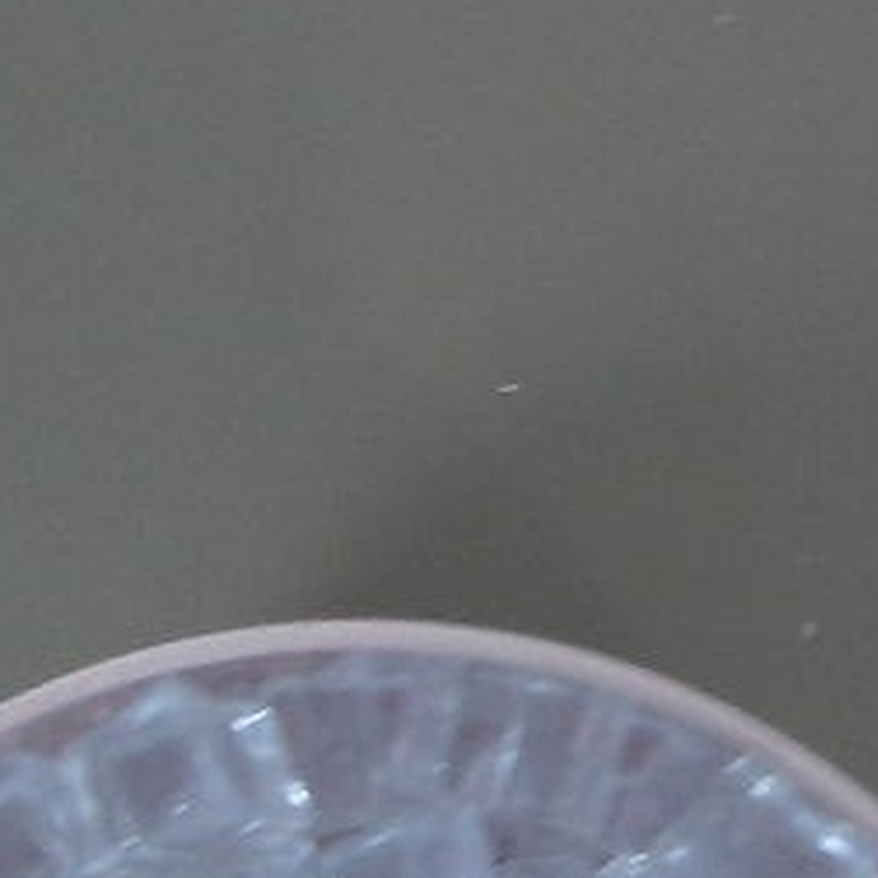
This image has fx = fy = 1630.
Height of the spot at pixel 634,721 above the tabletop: 3.1 inches
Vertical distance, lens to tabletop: 11.8 inches
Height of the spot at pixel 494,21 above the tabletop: 0.0 inches
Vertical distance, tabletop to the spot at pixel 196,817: 2.8 inches
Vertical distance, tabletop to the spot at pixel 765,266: 0.0 inches
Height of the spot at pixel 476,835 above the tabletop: 2.3 inches
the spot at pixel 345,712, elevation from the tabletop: 2.8 inches
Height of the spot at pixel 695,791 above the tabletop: 3.0 inches
